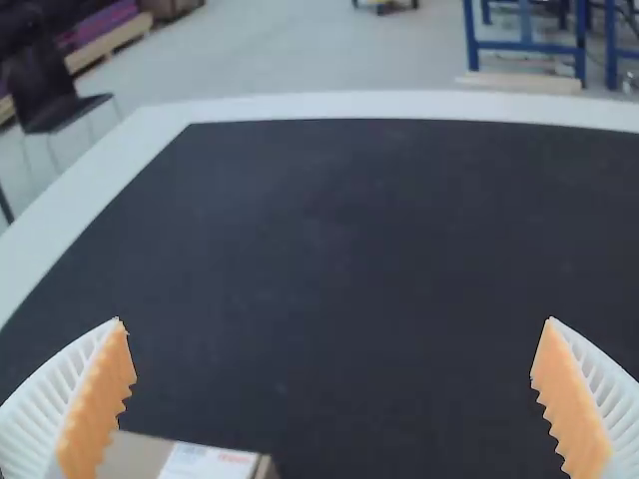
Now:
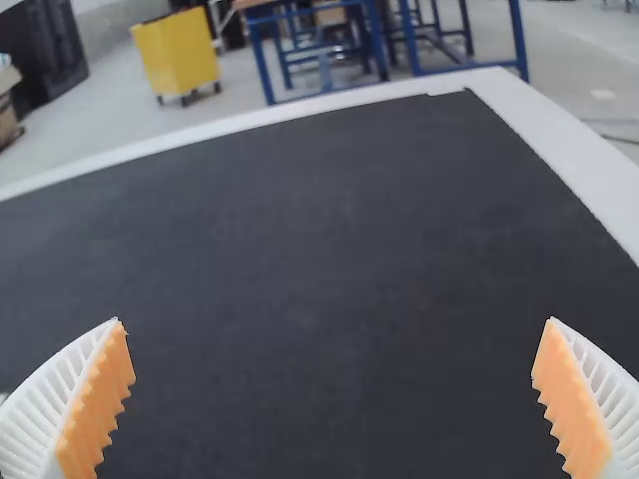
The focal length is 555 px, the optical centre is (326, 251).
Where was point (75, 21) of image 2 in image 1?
out of view
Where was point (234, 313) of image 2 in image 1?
[462, 358]
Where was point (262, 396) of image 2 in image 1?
[476, 454]
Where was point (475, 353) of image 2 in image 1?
hidden
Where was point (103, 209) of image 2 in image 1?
[326, 174]
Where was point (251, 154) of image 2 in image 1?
[481, 155]
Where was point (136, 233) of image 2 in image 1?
[365, 222]
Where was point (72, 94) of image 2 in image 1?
out of view
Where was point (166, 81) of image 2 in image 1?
out of view
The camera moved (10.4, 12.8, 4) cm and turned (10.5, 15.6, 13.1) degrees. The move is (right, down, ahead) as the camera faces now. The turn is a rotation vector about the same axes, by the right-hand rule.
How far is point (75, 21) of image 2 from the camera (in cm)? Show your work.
Same point in image 1: out of view, so can't triangulate
Depth by eye ≈ 606.3 cm
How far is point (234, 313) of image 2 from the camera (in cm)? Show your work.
Same point in image 1: (462, 358)
Lens distortion: small
With the camera's turn undone = (462, 358) rotated by (-10.5, -15.6, -13.1) degrees = (345, 445)
Disparity in y = 445 - 313 = 132 px
Pixels from centre = 445 - 251 = 194 px
Depth = (focal length * move down - pixels from centre * move ahead) / disparity = (555 * 12.8 - 194 * 4) / 132 = (7104 - 776) / 132 = 6328 / 132 = 47.9 cm
